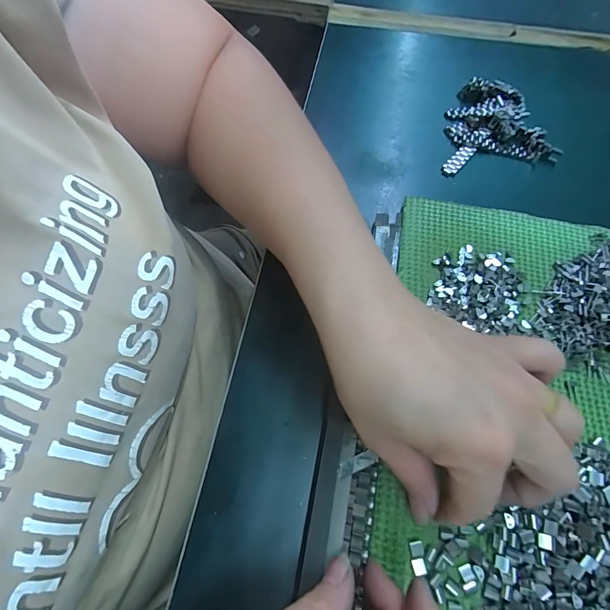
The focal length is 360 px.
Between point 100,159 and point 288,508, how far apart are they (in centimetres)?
20.0

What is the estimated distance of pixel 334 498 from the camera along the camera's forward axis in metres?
0.186

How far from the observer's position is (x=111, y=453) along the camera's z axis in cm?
14.9

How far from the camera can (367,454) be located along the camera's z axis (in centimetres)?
19.2

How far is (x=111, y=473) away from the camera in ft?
0.495

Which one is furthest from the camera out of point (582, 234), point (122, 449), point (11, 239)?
point (582, 234)

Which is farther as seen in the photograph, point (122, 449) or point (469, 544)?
point (469, 544)

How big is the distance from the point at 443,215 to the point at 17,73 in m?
0.258

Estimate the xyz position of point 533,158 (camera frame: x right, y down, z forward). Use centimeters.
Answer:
(20.0, -12.8, 31.5)

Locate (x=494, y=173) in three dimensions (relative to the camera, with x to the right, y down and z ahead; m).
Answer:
(0.168, -0.117, 0.319)

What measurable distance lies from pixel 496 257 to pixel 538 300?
0.040 meters

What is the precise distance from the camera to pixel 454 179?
312 millimetres

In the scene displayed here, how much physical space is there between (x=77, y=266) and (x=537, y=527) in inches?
9.63

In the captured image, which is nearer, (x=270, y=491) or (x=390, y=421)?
(x=390, y=421)

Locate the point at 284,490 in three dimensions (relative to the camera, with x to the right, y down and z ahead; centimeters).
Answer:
(-1.1, 10.4, 20.2)

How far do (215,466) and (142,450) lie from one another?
58 mm

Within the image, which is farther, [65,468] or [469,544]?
[469,544]

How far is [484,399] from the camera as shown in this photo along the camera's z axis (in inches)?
5.55

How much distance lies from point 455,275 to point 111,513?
0.235m

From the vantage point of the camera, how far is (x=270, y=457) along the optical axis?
21.1 cm

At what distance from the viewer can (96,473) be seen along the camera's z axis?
5.70 inches

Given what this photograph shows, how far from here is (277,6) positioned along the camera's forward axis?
1.549 ft

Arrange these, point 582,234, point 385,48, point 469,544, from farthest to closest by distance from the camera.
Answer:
point 385,48 → point 582,234 → point 469,544
